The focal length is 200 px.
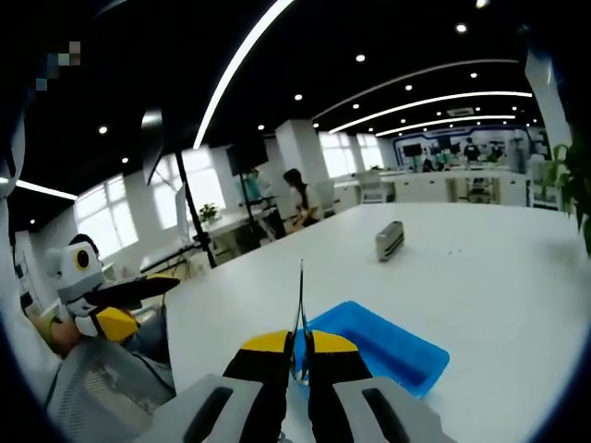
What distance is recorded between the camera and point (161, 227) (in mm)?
3480

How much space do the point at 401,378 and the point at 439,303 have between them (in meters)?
0.154

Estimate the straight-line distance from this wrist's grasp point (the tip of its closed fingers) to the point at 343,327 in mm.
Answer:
157

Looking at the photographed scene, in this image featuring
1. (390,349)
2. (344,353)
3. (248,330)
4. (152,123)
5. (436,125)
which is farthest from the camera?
(436,125)

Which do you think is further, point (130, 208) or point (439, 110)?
point (439, 110)

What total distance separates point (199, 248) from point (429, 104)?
5.870 m

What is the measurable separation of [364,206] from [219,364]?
109.8cm

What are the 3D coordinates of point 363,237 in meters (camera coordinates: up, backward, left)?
(-0.001, -0.628, -0.219)

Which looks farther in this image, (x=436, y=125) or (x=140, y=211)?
(x=436, y=125)

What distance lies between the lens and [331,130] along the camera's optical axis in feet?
16.616

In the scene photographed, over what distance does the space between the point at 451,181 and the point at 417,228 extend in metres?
2.400

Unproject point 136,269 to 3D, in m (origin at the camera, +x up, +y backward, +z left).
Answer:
(-0.692, -3.156, 3.537)

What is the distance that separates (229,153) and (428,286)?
7.158ft

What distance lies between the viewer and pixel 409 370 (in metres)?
0.156

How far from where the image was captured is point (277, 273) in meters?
0.530

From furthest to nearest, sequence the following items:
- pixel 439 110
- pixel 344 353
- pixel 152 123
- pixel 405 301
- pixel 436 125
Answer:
pixel 436 125 → pixel 439 110 → pixel 152 123 → pixel 405 301 → pixel 344 353

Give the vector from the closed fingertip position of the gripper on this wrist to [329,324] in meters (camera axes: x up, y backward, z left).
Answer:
(-0.056, -0.119, -0.039)

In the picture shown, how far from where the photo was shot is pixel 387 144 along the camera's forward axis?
5303 millimetres

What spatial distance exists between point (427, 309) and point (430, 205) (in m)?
0.749

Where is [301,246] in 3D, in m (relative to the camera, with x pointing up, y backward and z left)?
(-0.034, -0.699, -0.013)

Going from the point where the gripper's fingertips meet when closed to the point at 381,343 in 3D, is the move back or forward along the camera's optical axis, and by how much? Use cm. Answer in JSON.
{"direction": "forward", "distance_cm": 7.6}

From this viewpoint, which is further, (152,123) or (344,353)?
(152,123)

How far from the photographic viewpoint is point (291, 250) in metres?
0.692

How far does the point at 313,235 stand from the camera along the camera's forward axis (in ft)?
2.599

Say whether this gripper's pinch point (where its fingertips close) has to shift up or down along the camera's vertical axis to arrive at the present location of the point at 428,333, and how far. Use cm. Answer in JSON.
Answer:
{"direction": "down", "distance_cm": 7.1}

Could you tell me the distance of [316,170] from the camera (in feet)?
13.809

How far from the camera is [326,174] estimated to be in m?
4.405
